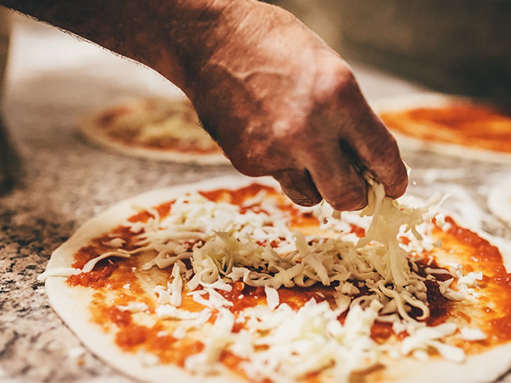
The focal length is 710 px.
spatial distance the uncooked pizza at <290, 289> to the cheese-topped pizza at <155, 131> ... 14.4 inches.
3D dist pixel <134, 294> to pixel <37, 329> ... 2.5 inches.
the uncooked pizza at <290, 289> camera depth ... 18.1 inches.
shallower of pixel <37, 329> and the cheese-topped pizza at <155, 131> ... Pixel <37, 329>.
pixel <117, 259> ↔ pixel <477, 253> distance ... 10.1 inches.
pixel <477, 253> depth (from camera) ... 20.1 inches.
